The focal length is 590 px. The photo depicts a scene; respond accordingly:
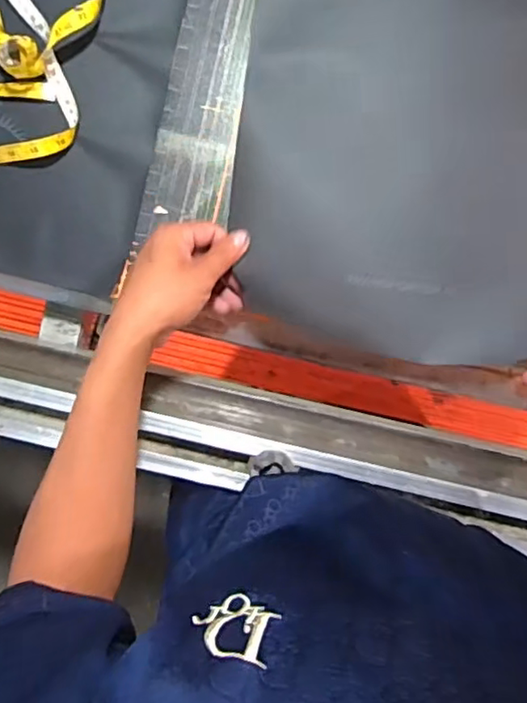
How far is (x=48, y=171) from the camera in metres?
0.53

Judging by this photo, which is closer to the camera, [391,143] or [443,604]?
[443,604]

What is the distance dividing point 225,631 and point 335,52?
467 mm

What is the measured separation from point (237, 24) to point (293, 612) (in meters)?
0.48

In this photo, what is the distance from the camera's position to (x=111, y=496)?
1.430ft

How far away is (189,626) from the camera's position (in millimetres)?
297

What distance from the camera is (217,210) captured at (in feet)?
1.78

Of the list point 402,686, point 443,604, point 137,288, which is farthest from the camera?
point 137,288

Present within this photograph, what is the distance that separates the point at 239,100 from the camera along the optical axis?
529mm

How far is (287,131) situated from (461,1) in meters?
0.20

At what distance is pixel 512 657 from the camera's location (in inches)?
11.29

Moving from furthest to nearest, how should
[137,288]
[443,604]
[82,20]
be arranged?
[82,20] > [137,288] > [443,604]

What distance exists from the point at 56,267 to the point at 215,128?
0.20m

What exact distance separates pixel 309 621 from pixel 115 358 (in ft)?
0.72

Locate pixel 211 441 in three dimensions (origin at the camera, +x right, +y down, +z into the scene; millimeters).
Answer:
(-47, 78, 539)

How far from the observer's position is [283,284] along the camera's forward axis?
0.53 meters

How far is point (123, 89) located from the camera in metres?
0.53

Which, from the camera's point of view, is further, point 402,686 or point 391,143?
point 391,143

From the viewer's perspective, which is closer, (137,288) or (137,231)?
(137,288)

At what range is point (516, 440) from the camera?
0.82 meters

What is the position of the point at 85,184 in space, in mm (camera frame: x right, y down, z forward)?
(-167, -157, 537)

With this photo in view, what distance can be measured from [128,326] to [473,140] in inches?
13.61

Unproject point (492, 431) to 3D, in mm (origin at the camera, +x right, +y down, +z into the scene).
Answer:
(308, 104, 820)
